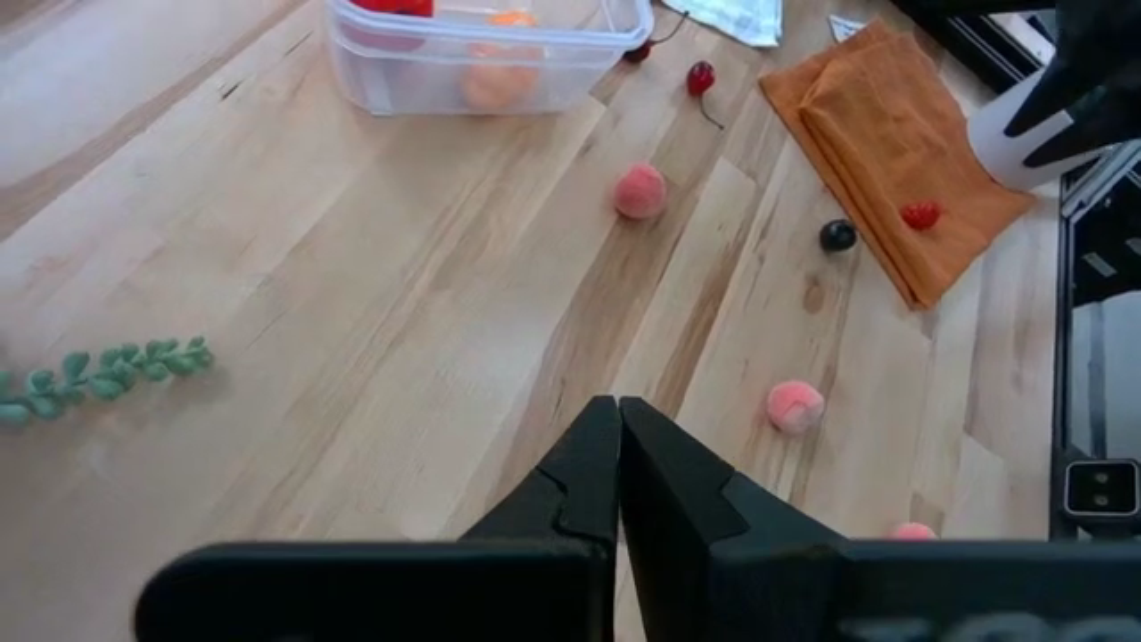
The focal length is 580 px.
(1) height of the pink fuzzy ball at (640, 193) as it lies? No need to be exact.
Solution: around 3 cm
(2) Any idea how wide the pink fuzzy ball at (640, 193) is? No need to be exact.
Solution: around 3 cm
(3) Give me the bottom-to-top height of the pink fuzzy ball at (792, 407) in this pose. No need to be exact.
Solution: around 3 cm
